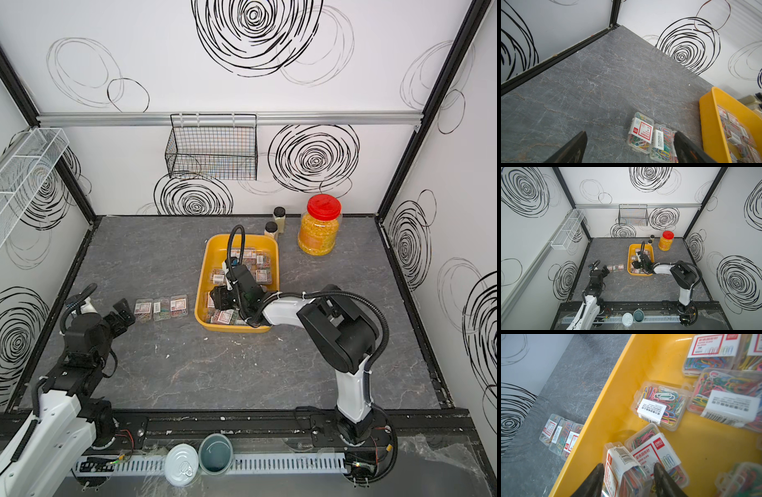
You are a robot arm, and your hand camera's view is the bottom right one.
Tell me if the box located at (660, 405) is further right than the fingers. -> Yes.
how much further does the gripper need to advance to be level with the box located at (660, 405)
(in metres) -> 0.050 metres.
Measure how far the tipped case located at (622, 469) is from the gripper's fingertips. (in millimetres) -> 8 millimetres.
